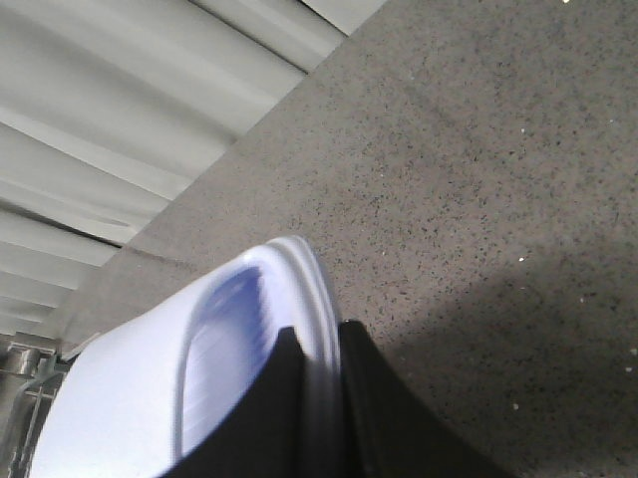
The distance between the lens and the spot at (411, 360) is 332 mm.
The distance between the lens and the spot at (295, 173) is 554 mm.
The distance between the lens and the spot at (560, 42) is 335 mm.
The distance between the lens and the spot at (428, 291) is 344 mm.
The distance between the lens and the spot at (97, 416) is 154 mm.
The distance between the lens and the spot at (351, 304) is 401 mm.
